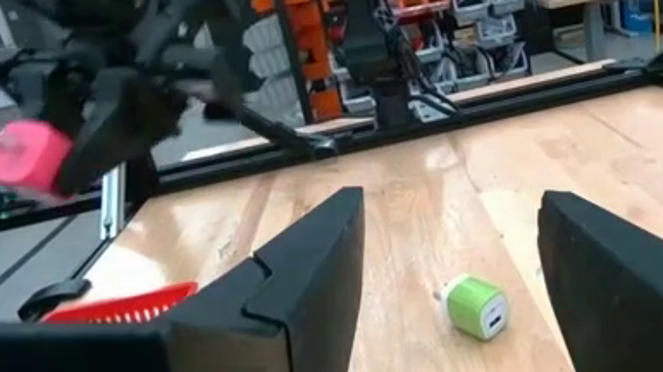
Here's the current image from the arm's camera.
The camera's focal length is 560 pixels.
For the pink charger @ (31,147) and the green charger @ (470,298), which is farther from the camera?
green charger

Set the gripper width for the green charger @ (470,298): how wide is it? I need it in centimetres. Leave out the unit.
4

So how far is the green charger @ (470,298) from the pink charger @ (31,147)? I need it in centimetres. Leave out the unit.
27

